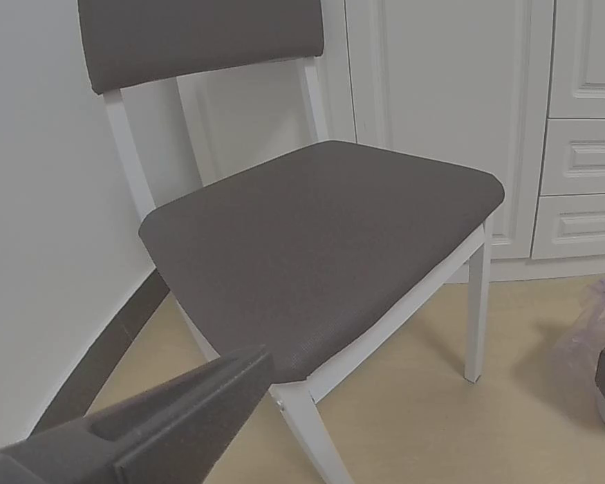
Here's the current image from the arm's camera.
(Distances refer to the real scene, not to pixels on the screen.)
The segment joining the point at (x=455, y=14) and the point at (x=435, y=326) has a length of 66 cm.
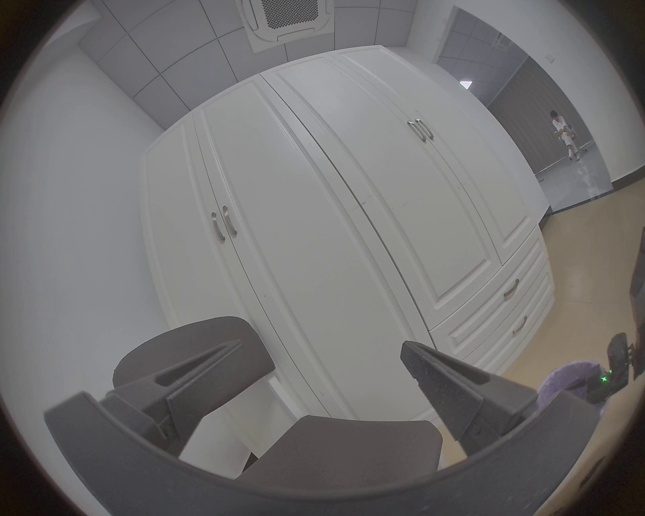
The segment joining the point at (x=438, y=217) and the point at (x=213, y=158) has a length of 83 cm.
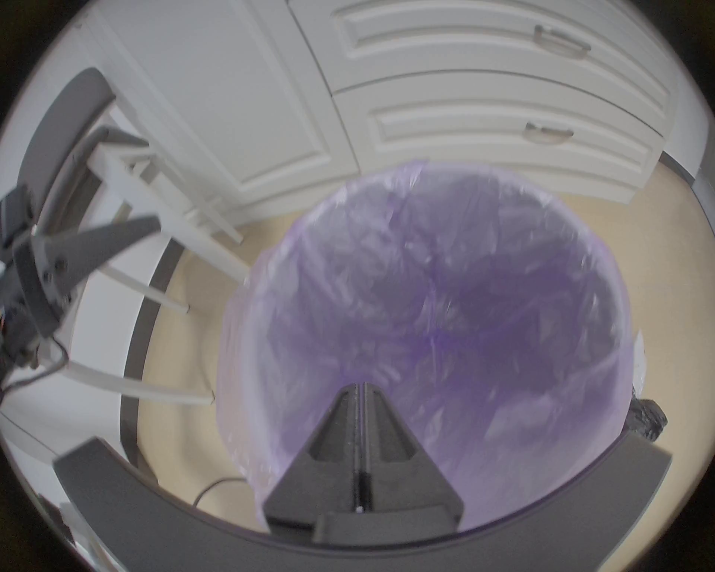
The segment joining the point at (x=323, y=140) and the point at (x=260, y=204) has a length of 30 cm.
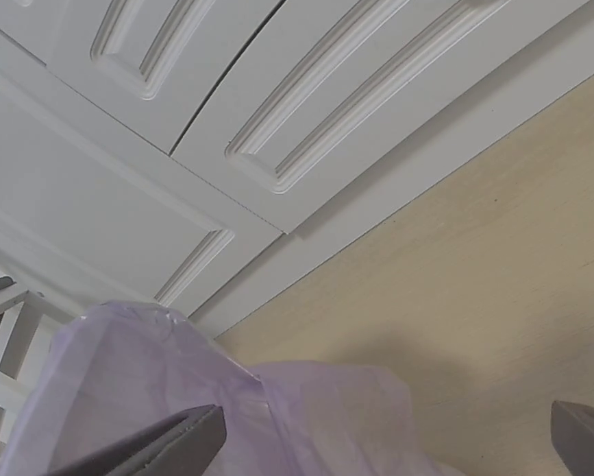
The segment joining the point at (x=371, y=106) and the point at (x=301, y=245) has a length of 23 cm.
